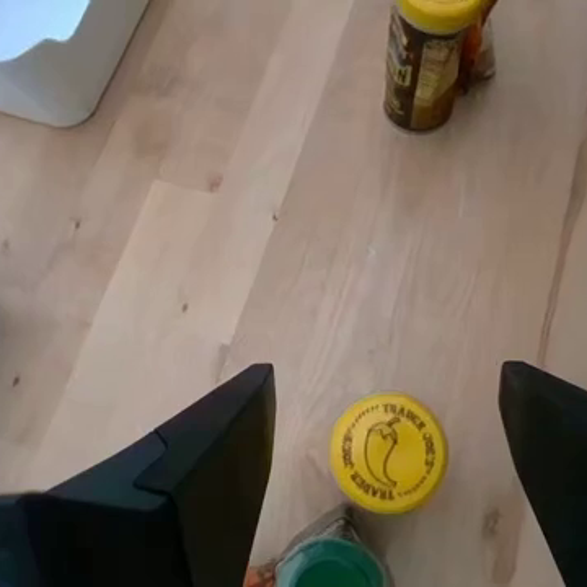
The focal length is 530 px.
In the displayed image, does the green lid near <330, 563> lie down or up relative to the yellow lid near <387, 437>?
down

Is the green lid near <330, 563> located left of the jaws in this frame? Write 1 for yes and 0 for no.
1

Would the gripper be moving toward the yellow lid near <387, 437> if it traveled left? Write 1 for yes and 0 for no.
0

